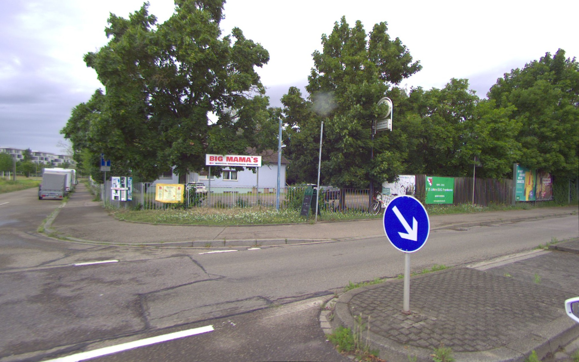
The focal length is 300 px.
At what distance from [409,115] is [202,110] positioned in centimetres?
941

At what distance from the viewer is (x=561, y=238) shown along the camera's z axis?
804cm

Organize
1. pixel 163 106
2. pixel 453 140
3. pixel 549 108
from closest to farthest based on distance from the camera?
pixel 163 106, pixel 453 140, pixel 549 108

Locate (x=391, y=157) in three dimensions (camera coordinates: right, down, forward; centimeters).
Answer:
(457, -114, 1361)

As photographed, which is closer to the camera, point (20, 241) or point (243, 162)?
point (20, 241)

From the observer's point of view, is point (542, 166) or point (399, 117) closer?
point (399, 117)

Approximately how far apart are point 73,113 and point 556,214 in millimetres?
24846

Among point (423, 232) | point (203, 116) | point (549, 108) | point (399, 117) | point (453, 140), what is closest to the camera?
point (423, 232)

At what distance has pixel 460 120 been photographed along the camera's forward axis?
59.1 feet

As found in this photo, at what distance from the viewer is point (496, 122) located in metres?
17.5

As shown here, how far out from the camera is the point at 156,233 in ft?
27.0

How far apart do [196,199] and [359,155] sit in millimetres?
8417

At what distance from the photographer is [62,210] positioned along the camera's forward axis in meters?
12.8

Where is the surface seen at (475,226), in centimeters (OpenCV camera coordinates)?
(695, 156, 1125)

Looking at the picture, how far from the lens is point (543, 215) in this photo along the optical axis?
16.0 m

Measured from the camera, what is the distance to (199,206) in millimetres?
12267

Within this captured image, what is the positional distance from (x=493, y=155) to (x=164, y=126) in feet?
60.0

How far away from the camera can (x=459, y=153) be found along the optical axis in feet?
57.5

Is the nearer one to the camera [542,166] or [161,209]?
[161,209]

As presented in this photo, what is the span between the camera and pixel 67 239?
7.58 m

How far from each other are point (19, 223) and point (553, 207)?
28.4 meters

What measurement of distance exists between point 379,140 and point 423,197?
5.39 m

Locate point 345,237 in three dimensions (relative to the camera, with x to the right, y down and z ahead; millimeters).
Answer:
(1520, 1466, 8346)
